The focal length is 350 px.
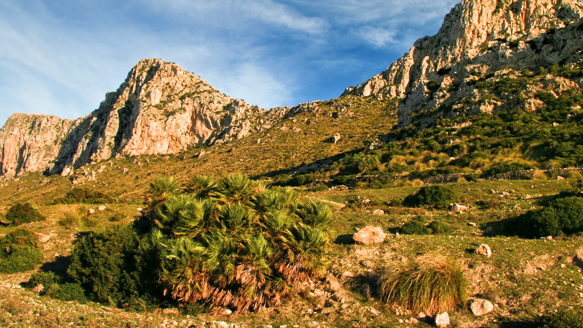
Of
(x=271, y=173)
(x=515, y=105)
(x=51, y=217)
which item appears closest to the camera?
(x=51, y=217)

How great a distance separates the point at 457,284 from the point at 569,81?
37.0 meters

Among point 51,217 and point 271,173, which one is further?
point 271,173

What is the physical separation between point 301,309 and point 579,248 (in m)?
8.57

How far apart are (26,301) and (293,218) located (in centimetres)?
871

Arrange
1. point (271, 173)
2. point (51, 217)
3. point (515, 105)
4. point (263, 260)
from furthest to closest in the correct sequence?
1. point (271, 173)
2. point (515, 105)
3. point (51, 217)
4. point (263, 260)

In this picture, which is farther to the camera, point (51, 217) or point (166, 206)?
point (51, 217)

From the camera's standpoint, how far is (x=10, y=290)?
502 inches

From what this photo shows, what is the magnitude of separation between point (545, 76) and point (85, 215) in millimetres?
45494

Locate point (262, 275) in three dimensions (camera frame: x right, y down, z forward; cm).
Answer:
(-81, 316, 1028)

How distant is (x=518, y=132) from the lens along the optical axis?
97.4 feet

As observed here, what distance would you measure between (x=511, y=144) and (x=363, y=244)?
21958 mm

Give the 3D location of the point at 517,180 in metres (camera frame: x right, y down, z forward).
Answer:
(14.26, 1.05, 21.28)

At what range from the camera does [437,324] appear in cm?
849

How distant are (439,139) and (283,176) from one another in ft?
61.2

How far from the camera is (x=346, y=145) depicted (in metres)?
57.0

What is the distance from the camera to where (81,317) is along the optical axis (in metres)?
10.5

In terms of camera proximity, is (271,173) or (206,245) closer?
(206,245)

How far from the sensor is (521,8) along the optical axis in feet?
196

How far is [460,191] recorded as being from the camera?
20.4 meters

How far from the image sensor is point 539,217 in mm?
13447

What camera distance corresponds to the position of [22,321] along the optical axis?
9855 mm

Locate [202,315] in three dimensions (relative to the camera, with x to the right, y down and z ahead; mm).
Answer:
(-2489, 4237, 10334)
